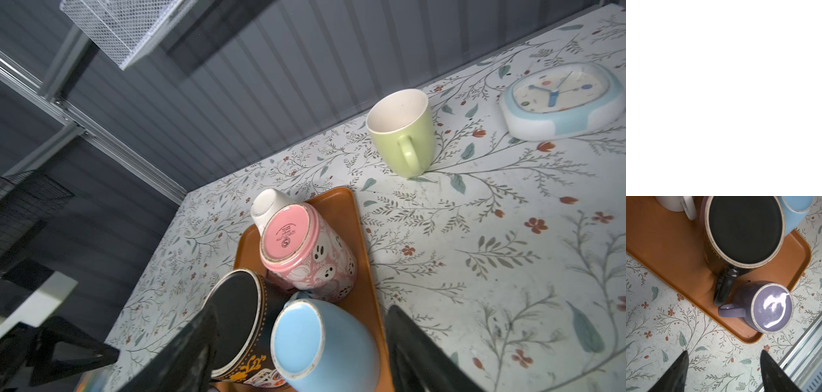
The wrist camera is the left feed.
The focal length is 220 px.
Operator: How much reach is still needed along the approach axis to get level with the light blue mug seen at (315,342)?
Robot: 0.049 m.
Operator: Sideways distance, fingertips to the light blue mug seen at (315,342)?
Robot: Right 0.013 m.
